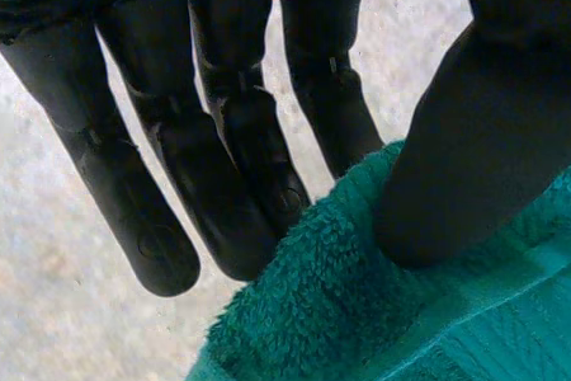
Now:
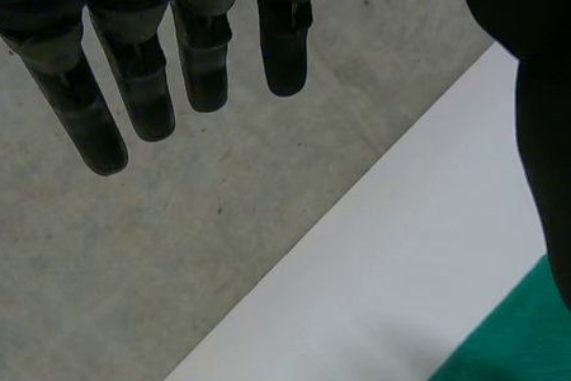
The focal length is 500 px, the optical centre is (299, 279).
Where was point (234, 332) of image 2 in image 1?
out of view
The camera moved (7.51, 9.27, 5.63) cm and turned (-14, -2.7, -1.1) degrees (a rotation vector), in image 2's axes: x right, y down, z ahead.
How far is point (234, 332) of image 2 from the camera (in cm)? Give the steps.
Match in image 1: out of view, so can't triangulate
Estimated depth: about 58.2 cm
